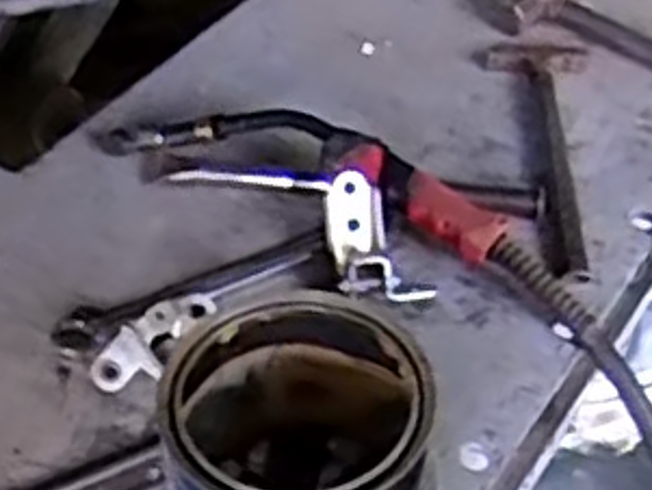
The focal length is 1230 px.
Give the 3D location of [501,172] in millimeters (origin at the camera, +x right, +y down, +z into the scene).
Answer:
(155, -64, 1078)

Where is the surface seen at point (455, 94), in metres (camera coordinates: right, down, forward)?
(0.124, -0.143, 1.158)

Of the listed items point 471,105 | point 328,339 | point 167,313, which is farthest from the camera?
point 471,105

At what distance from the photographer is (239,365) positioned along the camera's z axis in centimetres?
79.7

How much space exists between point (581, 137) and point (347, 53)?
9.79 inches

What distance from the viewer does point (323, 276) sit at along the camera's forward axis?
3.163ft

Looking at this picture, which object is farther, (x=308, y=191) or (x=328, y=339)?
(x=308, y=191)

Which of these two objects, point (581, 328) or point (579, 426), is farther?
point (579, 426)

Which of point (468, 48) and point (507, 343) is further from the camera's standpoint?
point (468, 48)

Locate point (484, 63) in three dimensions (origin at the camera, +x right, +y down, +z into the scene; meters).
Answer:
(0.155, -0.177, 1.188)

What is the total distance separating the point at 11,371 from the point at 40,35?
0.923m

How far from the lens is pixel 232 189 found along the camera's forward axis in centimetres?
105.8

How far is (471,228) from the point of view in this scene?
3.153 ft

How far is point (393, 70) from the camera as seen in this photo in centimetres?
118.6

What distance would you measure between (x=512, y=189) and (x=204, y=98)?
29.8cm

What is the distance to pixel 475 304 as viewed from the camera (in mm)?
968

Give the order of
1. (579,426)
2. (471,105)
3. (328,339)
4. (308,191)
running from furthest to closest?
(579,426) → (471,105) → (308,191) → (328,339)

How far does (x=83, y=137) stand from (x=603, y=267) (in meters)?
0.470

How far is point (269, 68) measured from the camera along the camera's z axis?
3.786 feet

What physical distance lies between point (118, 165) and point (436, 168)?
0.281 meters

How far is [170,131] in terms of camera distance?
3.496 feet

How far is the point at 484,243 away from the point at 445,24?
35.2cm

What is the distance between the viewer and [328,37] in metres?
1.206
